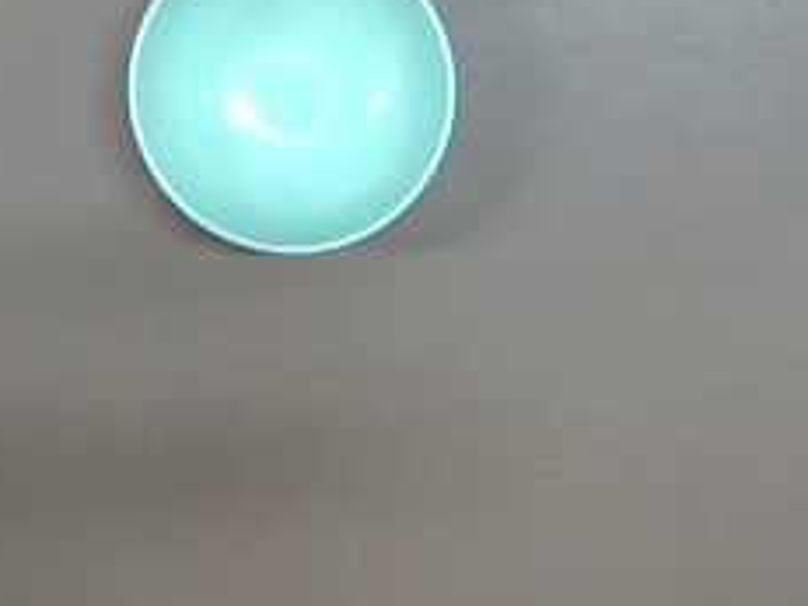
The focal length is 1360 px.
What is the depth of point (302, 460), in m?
0.644
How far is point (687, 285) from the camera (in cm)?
63.4
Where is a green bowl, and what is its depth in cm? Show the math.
Pixel: (295, 64)
Edges: (131, 91), (452, 91)
Size in pixels = 452 - 131 = 321 px
Physical size ≈ 13.9 cm
Distance = focal length * physical size / size in pixels = 1360 * 13.9 / 321 = 58.9 cm
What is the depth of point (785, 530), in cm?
65.3
